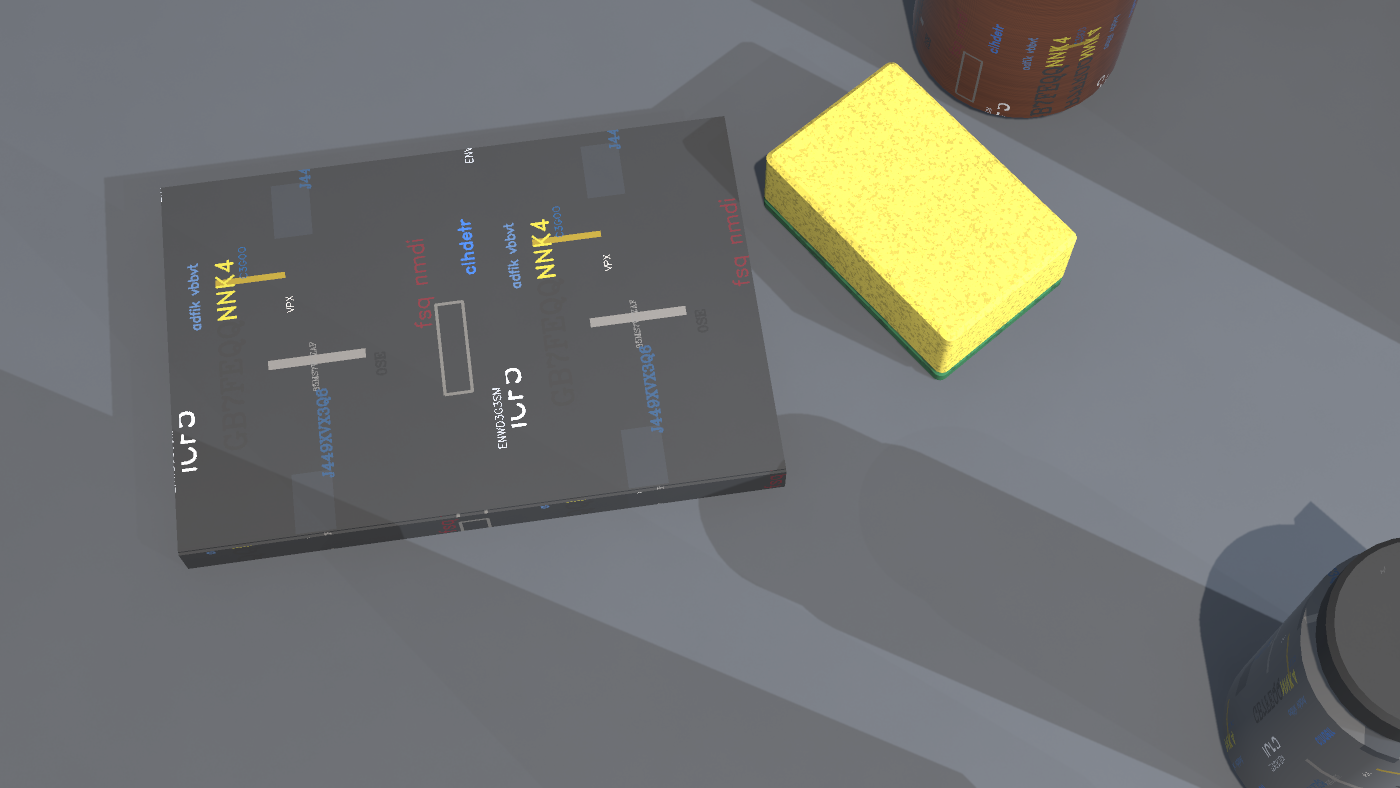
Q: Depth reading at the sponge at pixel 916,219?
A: Estimated at 76.3 centimeters.
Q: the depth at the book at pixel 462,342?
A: That's 76.8 centimeters.
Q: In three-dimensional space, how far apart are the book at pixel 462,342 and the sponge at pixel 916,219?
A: Roughly 17.7 centimeters in a straight line.
